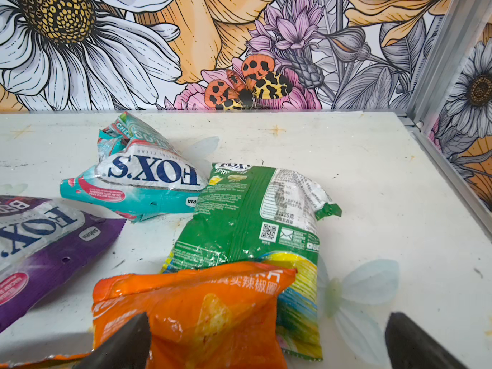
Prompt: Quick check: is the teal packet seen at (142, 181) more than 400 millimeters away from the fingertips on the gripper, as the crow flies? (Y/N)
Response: N.

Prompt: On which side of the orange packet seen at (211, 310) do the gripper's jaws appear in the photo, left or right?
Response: Right.

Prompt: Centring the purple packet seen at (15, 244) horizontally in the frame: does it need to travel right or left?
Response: Right.

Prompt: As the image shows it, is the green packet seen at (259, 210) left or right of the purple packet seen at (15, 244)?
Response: Right.

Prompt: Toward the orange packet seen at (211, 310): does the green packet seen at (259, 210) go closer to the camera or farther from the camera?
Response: Closer.

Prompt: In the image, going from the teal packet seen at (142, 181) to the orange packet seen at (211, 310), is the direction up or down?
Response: Down.

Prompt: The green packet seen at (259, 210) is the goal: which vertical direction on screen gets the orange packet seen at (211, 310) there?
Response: Up.

